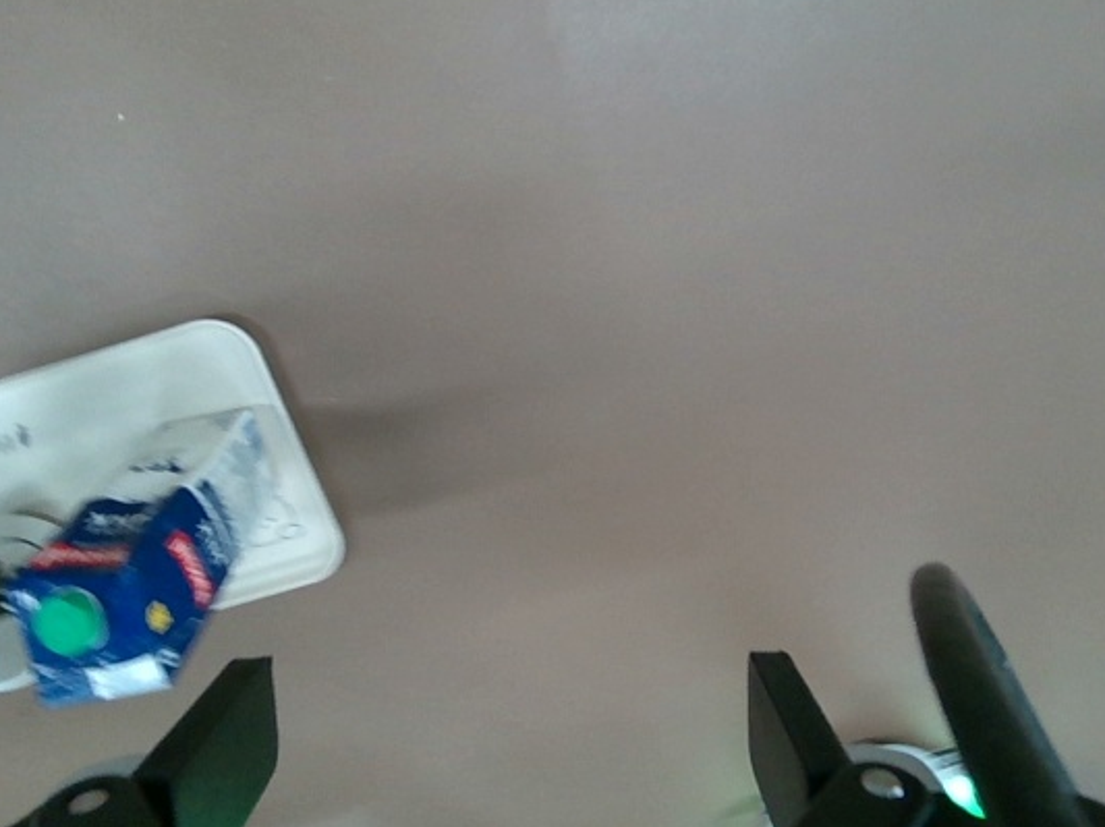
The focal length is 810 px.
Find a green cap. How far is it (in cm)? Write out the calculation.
Location: (69, 620)
Edge pixels: (37, 636), (102, 608)
Size in the image = √((102 - 37)² + (636 - 608)²) = 71 px
Real size ≈ 3.4 cm
Depth = focal length × real size / size in the image = 810 × 3.4 / 71 = 38.8 cm
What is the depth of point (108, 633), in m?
0.400
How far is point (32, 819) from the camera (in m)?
0.101
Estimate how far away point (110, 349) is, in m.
0.560
